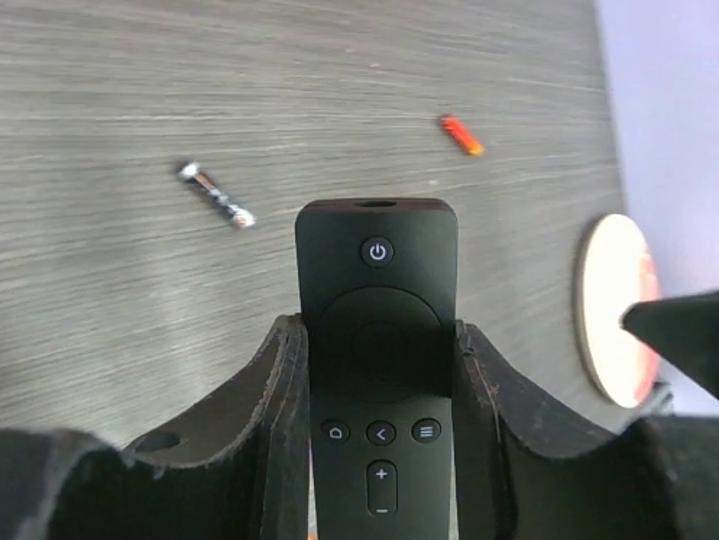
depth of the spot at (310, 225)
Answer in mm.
130 mm

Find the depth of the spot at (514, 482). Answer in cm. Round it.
7 cm

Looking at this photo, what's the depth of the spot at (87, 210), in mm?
245 mm

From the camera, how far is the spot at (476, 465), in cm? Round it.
9 cm

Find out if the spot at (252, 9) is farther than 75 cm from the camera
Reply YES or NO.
NO

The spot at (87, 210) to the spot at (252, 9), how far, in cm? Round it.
14 cm

